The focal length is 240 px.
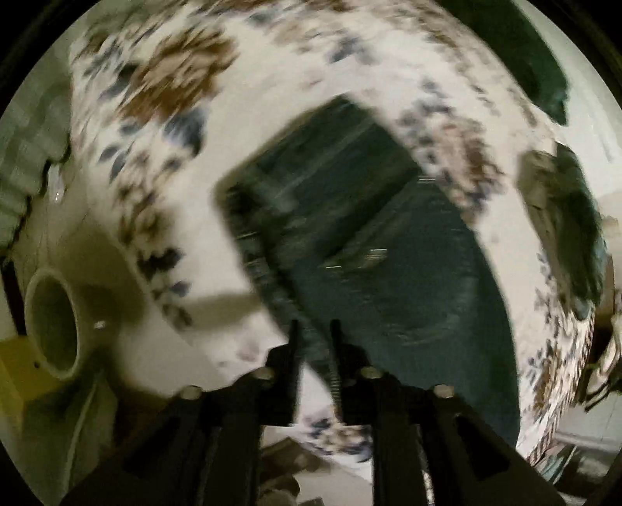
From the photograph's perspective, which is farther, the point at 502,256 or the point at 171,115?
the point at 502,256

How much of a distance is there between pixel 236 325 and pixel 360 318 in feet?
0.331

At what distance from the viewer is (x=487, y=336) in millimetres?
205

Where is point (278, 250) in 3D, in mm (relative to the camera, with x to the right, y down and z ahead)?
(-25, -10, 172)

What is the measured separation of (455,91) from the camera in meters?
0.258

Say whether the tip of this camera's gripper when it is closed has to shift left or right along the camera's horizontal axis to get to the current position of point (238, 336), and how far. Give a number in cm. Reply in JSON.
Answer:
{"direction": "left", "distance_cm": 6.2}

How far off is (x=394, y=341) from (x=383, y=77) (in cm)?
29.6

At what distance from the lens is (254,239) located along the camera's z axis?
0.173 m

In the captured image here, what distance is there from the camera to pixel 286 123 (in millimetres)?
190

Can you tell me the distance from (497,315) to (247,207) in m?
0.279

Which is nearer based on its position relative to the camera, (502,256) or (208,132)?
(208,132)

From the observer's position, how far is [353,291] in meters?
0.179

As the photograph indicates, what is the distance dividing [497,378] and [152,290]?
41.0cm

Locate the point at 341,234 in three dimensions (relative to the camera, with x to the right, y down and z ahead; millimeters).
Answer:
(21, -22, 175)

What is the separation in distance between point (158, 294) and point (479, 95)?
1.925 feet

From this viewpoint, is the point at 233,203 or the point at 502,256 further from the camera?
the point at 502,256

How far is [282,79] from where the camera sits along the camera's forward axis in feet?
0.621

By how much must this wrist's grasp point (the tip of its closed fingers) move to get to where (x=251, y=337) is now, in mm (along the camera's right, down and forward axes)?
(-51, 25, 56)

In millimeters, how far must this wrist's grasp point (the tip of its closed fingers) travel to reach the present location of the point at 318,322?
43

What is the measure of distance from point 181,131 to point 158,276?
5.51 inches

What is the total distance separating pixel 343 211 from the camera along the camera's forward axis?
17.5 centimetres

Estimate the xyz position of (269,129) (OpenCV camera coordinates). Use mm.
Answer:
(-39, -121, 189)

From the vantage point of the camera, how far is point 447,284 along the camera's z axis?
0.620 ft

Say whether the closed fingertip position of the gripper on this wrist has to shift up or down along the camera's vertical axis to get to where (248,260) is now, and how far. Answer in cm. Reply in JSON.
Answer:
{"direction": "up", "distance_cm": 3.7}

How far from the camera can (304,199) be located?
17.0cm
